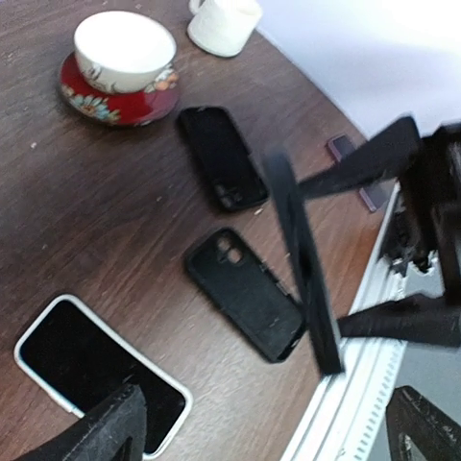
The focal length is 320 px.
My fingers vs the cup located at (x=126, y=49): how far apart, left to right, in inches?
That's 6.2 inches to the left.
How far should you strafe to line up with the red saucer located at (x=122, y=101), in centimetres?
About 17.3 centimetres to the left, I think.
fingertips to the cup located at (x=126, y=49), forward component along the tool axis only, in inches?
Close to 11.4 inches.
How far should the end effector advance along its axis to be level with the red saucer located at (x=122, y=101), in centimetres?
About 31.0 centimetres along the axis.
